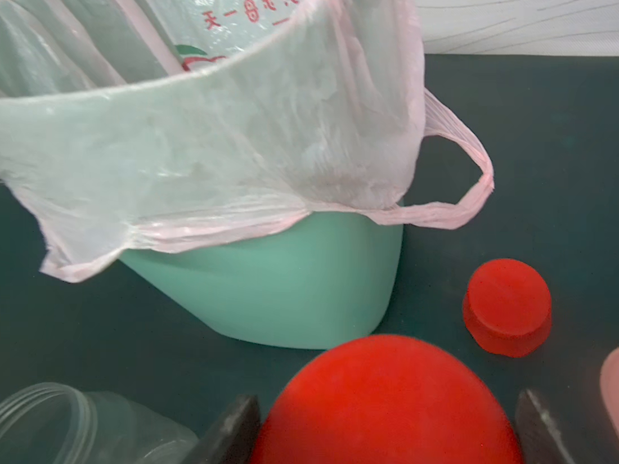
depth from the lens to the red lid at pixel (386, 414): 0.08 m.
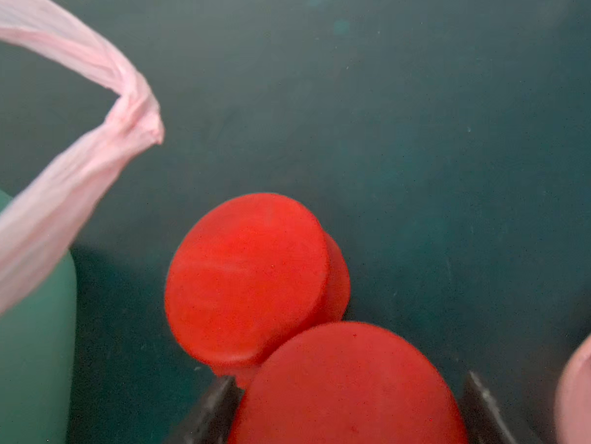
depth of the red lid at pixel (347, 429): 0.08 m.
